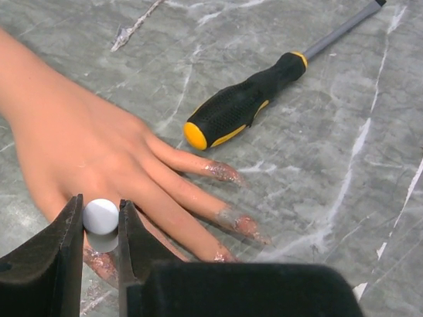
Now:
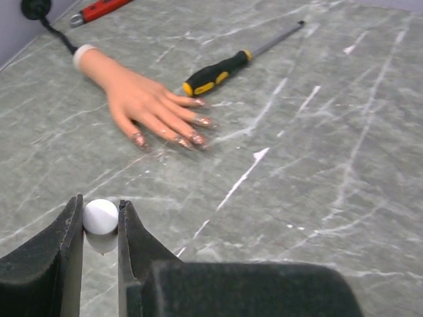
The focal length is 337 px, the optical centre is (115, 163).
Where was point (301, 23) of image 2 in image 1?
[381, 3]
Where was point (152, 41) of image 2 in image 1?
[99, 1]
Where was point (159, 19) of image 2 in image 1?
out of view
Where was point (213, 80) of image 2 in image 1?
[247, 122]
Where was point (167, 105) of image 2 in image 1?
[156, 176]
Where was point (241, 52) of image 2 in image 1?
[293, 59]
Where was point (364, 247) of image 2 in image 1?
out of view
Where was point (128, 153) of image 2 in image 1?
hidden
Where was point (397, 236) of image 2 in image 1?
out of view
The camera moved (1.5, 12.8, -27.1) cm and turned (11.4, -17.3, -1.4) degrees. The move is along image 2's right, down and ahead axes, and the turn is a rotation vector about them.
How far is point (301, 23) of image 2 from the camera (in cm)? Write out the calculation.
In image 1: (381, 3)
Lens distortion: small
Corrected for the turn = (381, 3) rotated by (-11.4, 17.3, 1.4) degrees = (572, 47)
Parallax in x = 572 − 301 = 271 px
Pixels from centre = 572 − 115 = 457 px
Depth = (focal length × move right − pixels from centre × move ahead) ÷ parallax = (337 × 1.5 − 457 × (-27.1)) ÷ 271 = (505.5 − (-12384.7)) ÷ 271 = 12890.2 ÷ 271 = 47.6 cm
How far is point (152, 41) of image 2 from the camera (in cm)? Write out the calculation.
In image 1: (99, 1)
Lens distortion: small
Corrected for the turn = (99, 1) rotated by (-11.4, 17.3, 1.4) degrees = (203, 75)
Parallax in x = 203 − 152 = 51 px
Pixels from centre = 203 − 115 = 88 px
Depth = (focal length × move right − pixels from centre × move ahead) ÷ parallax = (337 × 1.5 − 88 × (-27.1)) ÷ 51 = (505.5 − (-2384.8)) ÷ 51 = 2890.3 ÷ 51 = 56.7 cm
